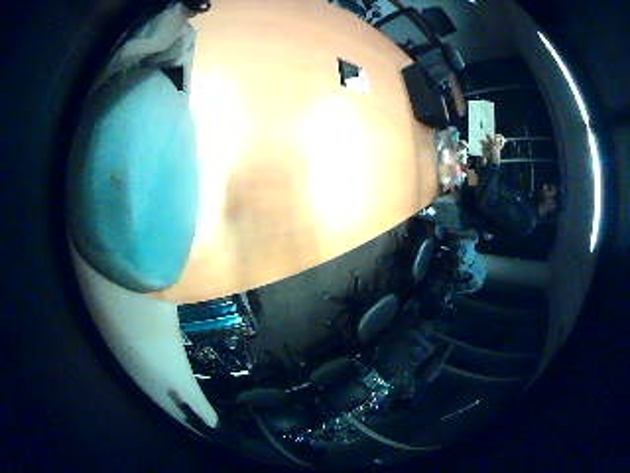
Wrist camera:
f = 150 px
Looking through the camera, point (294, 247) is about 40 cm away.
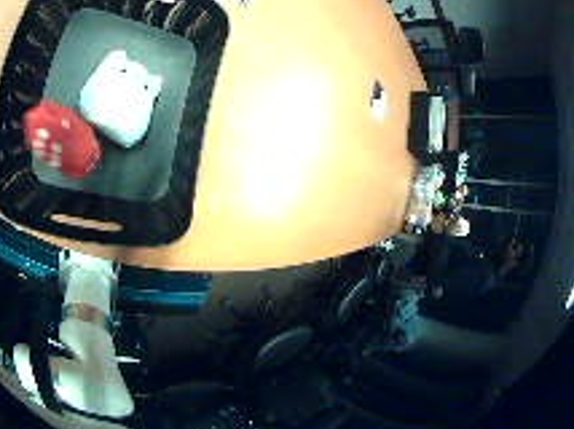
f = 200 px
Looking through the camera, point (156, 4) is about 14 cm away.
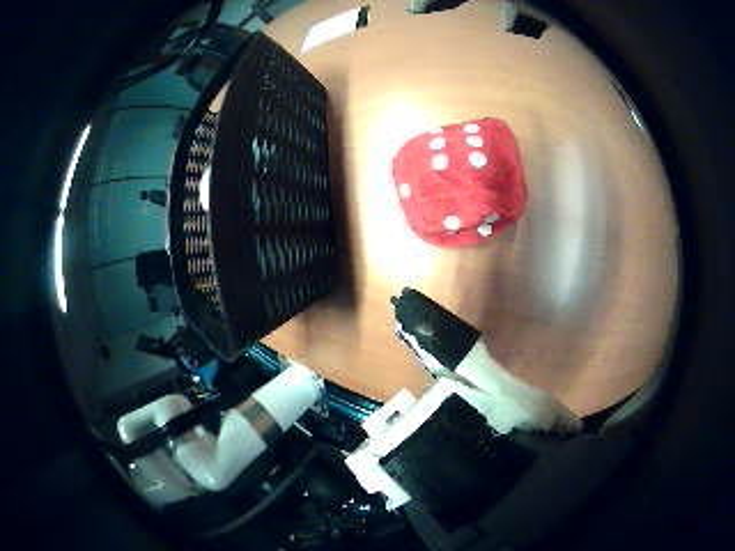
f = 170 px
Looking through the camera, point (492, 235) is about 13 cm away.
